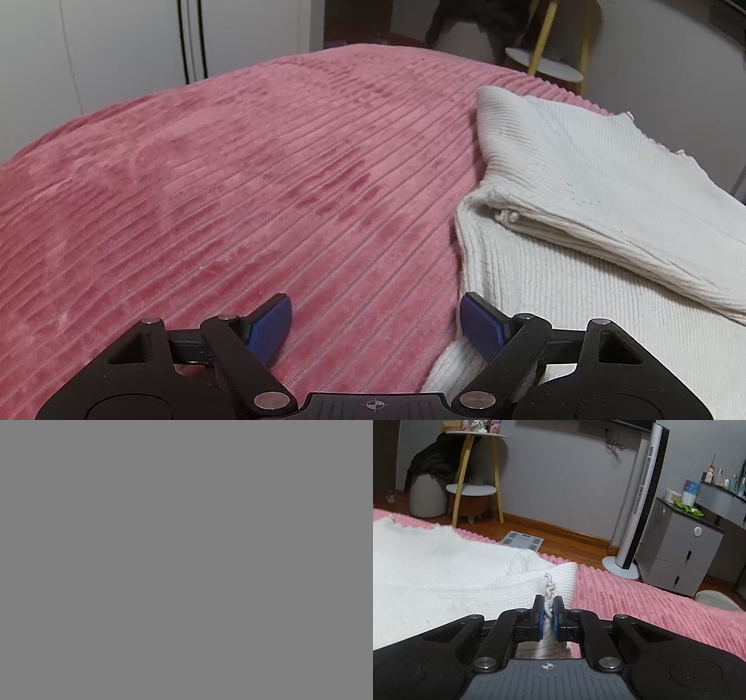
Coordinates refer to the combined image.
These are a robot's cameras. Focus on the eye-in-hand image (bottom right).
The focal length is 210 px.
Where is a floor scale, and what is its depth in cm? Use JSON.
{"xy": [522, 541], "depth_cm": 149.8}
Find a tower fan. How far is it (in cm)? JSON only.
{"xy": [641, 501], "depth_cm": 116.3}
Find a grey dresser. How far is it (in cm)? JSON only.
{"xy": [686, 552], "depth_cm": 101.5}
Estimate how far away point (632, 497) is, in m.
1.392
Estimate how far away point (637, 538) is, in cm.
126.4
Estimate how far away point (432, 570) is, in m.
0.208
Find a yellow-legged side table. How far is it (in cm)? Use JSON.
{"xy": [469, 489], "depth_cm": 140.4}
